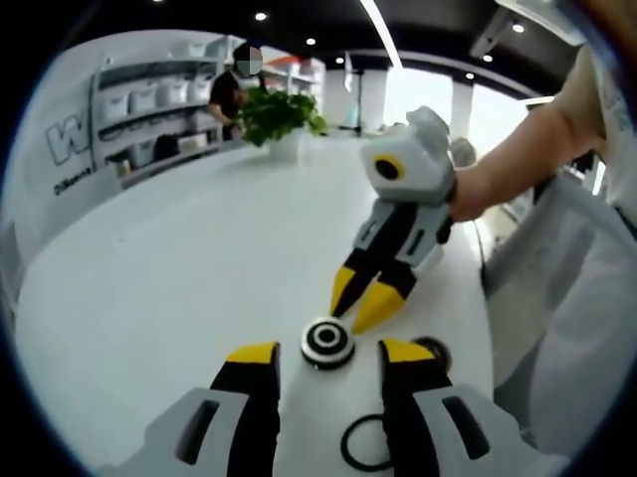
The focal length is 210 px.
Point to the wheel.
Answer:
[328, 341]

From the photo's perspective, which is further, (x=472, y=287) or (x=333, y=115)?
(x=333, y=115)

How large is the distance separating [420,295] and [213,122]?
305.9cm

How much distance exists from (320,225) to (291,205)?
98 mm

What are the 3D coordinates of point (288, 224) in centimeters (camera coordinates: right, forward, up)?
(-5.9, 33.4, 3.2)

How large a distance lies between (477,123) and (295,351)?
5.673 metres

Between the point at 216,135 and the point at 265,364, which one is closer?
the point at 265,364

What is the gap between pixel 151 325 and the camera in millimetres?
153

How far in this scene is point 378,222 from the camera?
20.4 cm

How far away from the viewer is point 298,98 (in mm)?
630

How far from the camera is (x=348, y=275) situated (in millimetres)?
189

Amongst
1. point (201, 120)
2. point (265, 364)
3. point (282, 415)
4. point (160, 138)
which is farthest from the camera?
point (201, 120)

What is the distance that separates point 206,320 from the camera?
6.81 inches

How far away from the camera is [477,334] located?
0.160 meters

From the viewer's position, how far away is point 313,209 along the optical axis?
38.4 centimetres

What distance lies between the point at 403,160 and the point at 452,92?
564.1 cm

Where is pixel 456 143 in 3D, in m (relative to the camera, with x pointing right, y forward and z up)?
(0.638, 0.800, 0.491)

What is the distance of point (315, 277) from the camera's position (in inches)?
9.17
